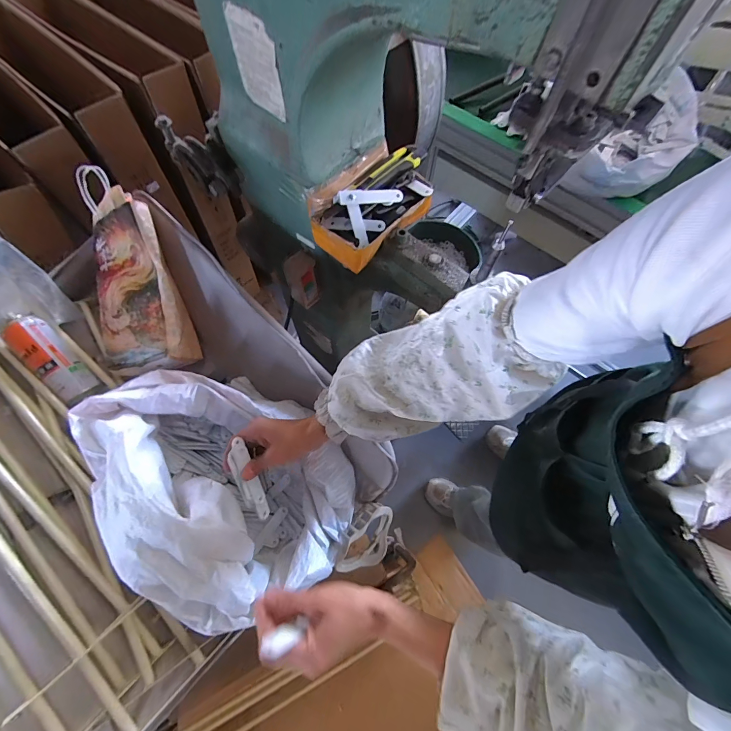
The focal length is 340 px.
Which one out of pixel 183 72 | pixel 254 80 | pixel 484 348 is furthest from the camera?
pixel 183 72

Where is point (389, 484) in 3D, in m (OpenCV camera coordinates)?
(0.036, 0.179, 0.520)

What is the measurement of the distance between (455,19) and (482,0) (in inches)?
0.83

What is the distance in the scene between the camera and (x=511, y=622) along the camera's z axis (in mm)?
350

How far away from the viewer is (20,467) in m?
0.574

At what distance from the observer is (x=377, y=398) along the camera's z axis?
0.407 m

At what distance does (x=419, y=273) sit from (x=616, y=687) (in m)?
0.499

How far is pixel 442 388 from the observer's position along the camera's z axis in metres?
0.396

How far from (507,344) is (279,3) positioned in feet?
1.305

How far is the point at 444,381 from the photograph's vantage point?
38.8 cm

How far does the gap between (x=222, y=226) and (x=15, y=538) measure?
96.9 centimetres

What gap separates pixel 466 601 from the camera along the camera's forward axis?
1031 millimetres

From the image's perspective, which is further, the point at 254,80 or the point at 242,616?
the point at 254,80

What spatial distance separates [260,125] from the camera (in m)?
0.487

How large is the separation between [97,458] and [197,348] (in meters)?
0.243

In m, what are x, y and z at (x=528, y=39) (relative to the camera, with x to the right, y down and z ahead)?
(0.112, -0.224, 0.236)

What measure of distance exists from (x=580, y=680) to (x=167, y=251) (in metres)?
0.815

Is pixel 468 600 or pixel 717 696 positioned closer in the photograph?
pixel 717 696

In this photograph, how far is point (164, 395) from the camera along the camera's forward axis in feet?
1.635

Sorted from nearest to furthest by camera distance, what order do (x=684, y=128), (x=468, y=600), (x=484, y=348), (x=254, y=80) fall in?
(x=484, y=348) → (x=254, y=80) → (x=684, y=128) → (x=468, y=600)

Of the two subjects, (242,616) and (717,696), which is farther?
(242,616)

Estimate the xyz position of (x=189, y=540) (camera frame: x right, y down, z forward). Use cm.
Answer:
(-19.4, 19.4, 38.0)

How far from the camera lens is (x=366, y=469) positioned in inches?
20.73
